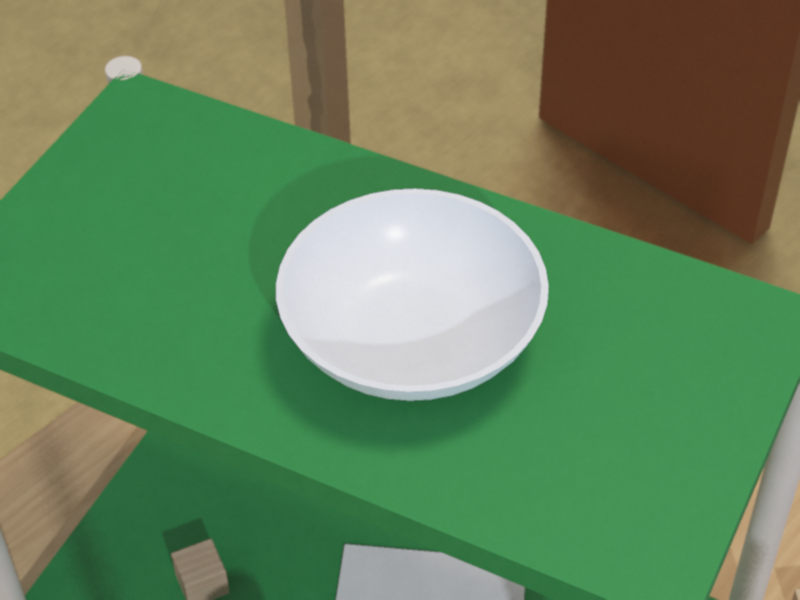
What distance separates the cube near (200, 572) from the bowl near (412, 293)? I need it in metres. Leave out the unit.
0.279
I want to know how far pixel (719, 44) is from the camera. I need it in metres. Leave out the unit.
2.013
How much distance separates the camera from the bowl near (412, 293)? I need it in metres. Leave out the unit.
0.735
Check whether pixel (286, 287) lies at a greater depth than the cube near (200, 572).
no
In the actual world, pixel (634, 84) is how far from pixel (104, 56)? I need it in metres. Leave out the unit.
0.838
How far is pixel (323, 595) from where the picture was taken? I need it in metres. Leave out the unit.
0.945
